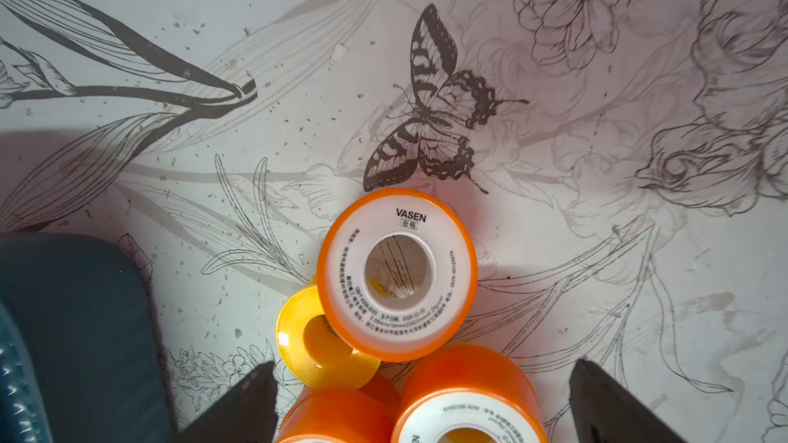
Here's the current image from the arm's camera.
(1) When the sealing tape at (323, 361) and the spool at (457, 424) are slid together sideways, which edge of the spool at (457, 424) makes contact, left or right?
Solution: left
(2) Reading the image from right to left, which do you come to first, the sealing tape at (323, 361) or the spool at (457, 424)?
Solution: the spool
